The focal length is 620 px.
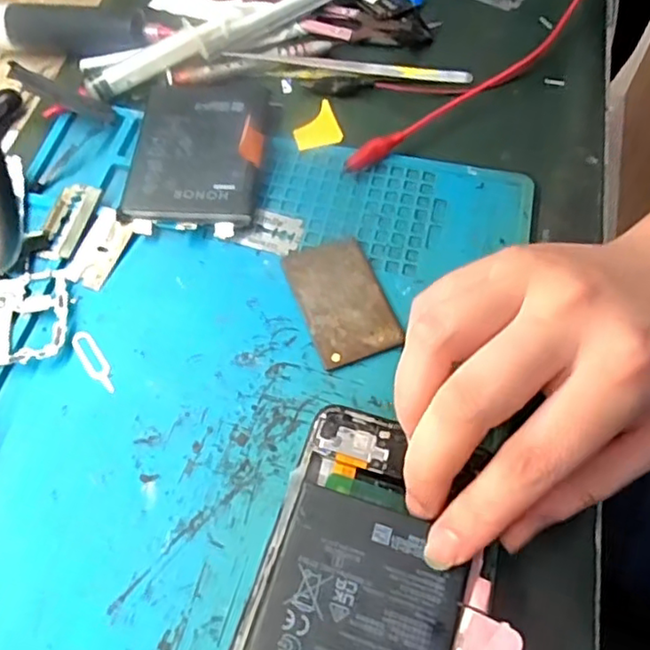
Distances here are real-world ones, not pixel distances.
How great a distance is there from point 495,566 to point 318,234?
0.529ft

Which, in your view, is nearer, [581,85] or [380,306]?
[380,306]

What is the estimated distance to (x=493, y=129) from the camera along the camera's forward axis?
12.78 inches

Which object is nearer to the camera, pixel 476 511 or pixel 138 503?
pixel 476 511

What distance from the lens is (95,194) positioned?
0.993ft

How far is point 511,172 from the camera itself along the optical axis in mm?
306

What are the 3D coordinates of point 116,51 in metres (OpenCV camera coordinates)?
(-0.115, -0.151, 0.345)

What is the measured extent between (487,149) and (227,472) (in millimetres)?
203

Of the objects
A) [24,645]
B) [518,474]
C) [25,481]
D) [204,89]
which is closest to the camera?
[518,474]

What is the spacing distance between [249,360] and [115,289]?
0.074 m

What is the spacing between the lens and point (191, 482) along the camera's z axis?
0.241m

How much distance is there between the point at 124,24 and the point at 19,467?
0.238 m

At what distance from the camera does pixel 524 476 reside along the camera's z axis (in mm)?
192

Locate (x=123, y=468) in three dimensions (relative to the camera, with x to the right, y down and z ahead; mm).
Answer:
(-79, 56, 244)

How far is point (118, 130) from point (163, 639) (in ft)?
0.794

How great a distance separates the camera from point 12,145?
33.4cm

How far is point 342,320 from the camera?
270 mm

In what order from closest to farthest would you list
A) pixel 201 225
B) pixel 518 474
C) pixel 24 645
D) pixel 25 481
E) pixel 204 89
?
pixel 518 474 → pixel 24 645 → pixel 25 481 → pixel 201 225 → pixel 204 89

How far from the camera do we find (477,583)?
8.30 inches

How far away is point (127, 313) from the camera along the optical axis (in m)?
0.279

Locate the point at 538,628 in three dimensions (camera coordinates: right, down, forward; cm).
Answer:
(7.4, 10.5, 21.7)

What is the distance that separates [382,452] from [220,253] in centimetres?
12.1

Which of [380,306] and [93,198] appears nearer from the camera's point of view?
[380,306]
